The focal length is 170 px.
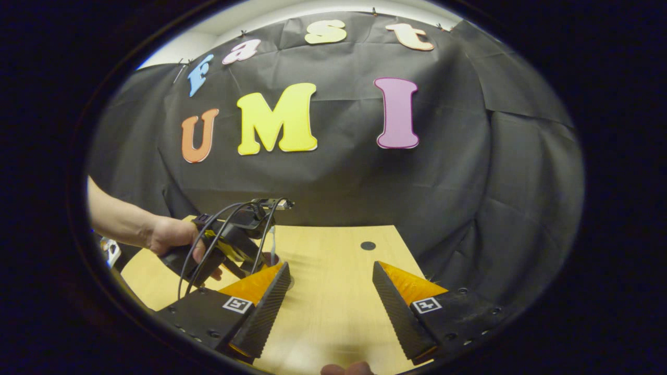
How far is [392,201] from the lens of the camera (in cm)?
64.9

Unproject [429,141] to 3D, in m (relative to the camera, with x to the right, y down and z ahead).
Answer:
(0.366, -0.224, 0.544)

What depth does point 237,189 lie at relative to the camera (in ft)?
2.230

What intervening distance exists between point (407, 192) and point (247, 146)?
2.325 feet

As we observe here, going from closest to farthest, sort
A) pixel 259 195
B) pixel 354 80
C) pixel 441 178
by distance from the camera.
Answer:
pixel 354 80 → pixel 441 178 → pixel 259 195

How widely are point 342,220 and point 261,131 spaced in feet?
1.790

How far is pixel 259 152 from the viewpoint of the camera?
2.074 ft

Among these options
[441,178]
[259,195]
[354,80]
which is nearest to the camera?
[354,80]

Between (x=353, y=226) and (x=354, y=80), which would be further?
(x=353, y=226)

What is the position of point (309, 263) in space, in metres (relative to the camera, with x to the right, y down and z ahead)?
(-0.074, 0.239, 0.448)

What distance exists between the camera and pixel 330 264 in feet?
1.468

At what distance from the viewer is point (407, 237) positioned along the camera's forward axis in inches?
27.49

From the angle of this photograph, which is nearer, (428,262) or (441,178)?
(441,178)

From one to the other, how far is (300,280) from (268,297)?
0.345 metres

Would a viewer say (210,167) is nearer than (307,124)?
No

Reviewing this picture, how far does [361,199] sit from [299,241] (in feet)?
0.978

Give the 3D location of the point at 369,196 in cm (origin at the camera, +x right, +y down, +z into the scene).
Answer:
(13.9, 1.9, 64.8)

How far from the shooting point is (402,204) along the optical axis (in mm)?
650

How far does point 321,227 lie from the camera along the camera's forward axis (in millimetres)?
670

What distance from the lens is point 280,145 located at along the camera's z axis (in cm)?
61.1

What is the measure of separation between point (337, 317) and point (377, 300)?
10.3 cm

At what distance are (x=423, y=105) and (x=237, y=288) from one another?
737 millimetres

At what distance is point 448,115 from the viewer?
0.497 metres
